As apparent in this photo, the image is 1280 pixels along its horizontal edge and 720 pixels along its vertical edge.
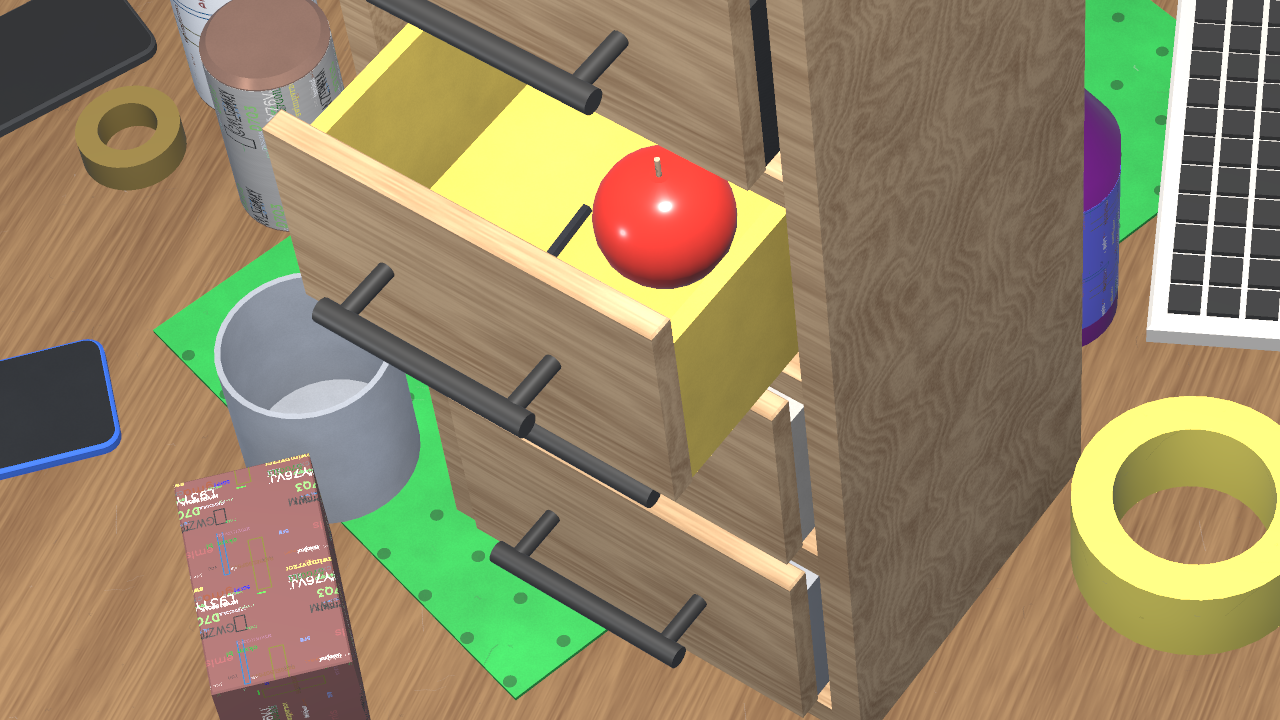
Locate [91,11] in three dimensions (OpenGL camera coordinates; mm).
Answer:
(-298, 190, -2049)

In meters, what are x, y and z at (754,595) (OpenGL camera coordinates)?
(0.051, -0.105, -1.672)

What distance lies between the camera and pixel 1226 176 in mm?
1902

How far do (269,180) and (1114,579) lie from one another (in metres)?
0.485

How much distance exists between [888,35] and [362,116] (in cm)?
24.2

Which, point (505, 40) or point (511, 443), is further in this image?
point (511, 443)

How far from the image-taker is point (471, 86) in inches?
62.64

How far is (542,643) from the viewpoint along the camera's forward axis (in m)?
1.792

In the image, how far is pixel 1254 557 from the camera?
1731mm

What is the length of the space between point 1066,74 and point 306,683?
45.0 centimetres

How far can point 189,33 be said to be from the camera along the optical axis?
1.959 meters

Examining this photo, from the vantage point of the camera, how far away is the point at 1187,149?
6.281ft

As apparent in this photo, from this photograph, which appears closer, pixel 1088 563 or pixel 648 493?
pixel 648 493

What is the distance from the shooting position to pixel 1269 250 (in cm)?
187.2

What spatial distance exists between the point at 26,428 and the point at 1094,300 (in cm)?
53.5

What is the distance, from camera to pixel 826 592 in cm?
165.2
